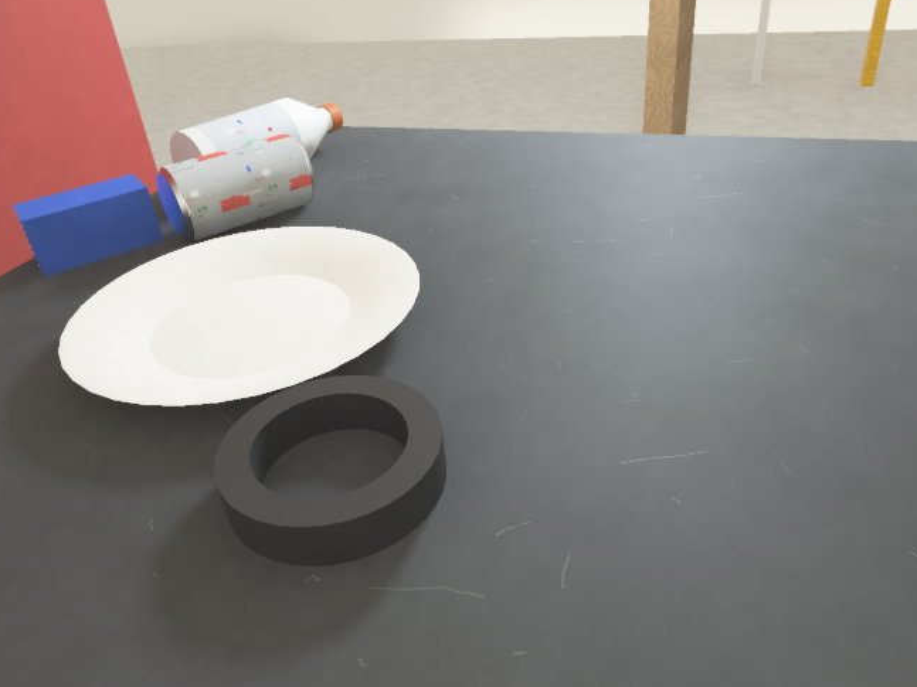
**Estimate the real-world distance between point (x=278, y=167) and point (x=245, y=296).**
~6.2 in

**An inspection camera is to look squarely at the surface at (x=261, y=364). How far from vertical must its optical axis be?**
~2°

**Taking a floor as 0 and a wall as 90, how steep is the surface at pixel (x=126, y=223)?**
~90°

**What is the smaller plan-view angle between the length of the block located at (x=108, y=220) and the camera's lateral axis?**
~35°

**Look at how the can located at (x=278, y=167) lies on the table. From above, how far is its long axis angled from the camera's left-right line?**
~38°

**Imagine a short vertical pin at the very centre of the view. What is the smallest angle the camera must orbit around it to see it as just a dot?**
~57°

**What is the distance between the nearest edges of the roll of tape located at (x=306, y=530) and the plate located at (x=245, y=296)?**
~0.2 in

